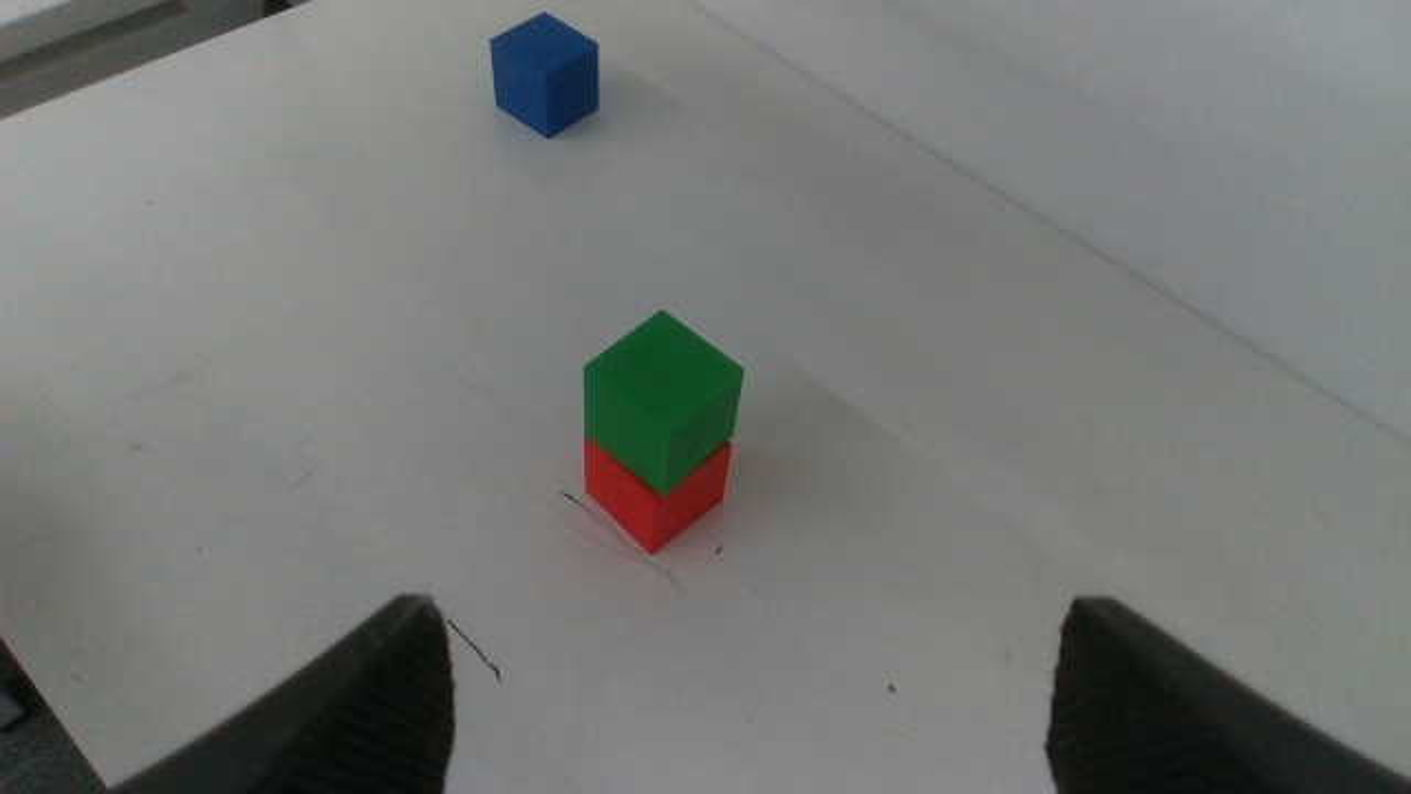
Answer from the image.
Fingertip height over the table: 313 mm
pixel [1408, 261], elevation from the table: 93 mm
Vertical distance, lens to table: 425 mm
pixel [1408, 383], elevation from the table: 29 mm
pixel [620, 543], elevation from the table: 0 mm
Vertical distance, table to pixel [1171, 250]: 25 mm
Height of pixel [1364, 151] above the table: 135 mm
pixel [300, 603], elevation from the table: 0 mm
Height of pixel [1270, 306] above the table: 26 mm
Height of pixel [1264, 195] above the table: 86 mm
